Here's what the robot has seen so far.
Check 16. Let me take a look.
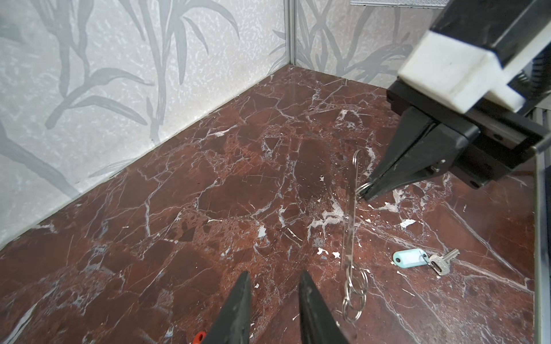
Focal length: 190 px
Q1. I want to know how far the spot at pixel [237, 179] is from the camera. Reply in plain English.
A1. 16.3 inches from the camera.

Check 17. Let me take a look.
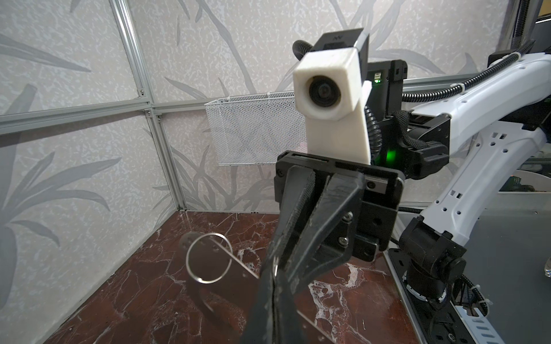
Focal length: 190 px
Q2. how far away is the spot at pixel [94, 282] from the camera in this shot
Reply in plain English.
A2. I'd estimate 19.7 inches.

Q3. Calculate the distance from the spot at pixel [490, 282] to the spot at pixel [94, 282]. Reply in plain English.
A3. 36.5 inches or so.

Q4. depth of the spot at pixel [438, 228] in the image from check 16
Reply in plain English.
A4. Maybe 12.2 inches.

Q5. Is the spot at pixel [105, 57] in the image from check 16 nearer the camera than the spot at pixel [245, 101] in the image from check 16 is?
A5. Yep

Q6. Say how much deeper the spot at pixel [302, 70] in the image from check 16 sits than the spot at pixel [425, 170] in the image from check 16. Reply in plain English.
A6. Roughly 21.4 inches.

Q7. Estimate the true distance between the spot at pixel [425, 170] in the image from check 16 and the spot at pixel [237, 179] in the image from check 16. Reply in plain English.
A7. Looks like 12.7 inches.

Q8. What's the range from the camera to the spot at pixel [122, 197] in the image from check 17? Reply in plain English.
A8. 23.4 inches.

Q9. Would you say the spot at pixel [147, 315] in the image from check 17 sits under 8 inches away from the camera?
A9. Nope

